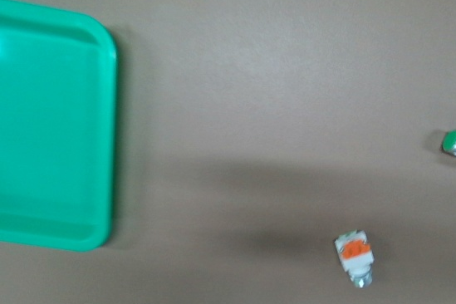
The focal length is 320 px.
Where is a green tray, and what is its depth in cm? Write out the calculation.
Position in the image: (51, 129)
Edge pixels: (59, 9), (59, 248)
Apparent size = 248 - 9 = 239 px
Actual size ≈ 26.4 cm
Depth = focal length × actual size / apparent size = 320 × 26.4 / 239 = 35.3 cm
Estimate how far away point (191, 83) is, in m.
0.37
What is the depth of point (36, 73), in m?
0.36
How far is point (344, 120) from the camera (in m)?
0.38
